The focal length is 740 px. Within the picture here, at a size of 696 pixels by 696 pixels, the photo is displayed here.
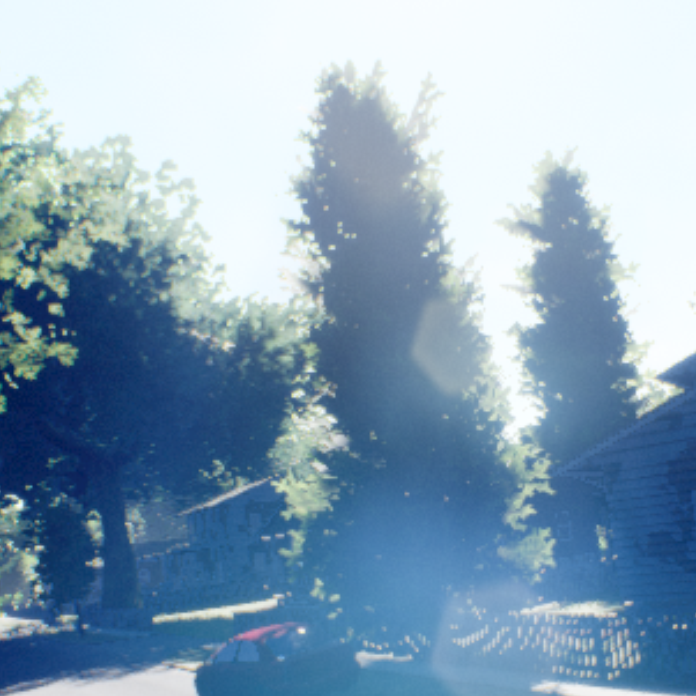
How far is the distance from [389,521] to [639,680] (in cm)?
722

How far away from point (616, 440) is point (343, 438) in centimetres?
730

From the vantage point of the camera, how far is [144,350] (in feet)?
153

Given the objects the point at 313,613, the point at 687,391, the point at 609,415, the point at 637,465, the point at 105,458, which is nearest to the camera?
the point at 687,391

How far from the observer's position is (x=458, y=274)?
793 inches

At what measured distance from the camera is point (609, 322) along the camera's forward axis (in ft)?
136

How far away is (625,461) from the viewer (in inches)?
667

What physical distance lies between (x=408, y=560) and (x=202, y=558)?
56720mm

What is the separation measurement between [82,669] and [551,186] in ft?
117

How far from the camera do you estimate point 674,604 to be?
616 inches

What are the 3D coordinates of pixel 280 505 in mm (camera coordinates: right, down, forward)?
(-3308, 8280, 38642)

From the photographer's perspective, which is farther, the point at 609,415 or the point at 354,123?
the point at 609,415

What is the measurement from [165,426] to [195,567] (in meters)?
24.7

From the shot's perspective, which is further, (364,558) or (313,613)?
(313,613)

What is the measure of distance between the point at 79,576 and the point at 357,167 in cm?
3176

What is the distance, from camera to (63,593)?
139ft

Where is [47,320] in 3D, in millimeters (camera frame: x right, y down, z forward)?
(-16108, -1031, 45393)

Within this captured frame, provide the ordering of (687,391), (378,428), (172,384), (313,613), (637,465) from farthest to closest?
(172,384), (313,613), (378,428), (637,465), (687,391)

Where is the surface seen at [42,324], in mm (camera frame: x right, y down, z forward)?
(-16888, -800, 46849)

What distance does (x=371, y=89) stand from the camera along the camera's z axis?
66.8 feet

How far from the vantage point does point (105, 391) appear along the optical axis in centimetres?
4523

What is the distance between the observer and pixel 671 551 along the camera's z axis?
1584 centimetres

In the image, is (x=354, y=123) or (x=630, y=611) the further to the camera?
(x=354, y=123)
